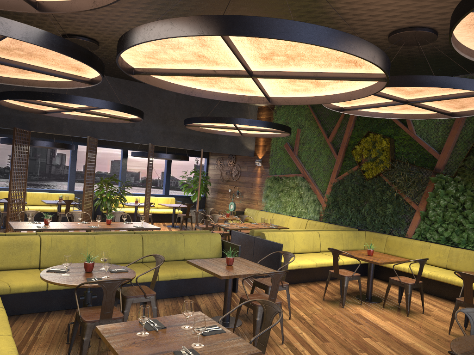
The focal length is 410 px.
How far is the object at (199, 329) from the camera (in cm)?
289.1
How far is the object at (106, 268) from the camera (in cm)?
446.6
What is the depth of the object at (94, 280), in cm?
430.4
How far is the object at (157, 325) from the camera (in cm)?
318.5
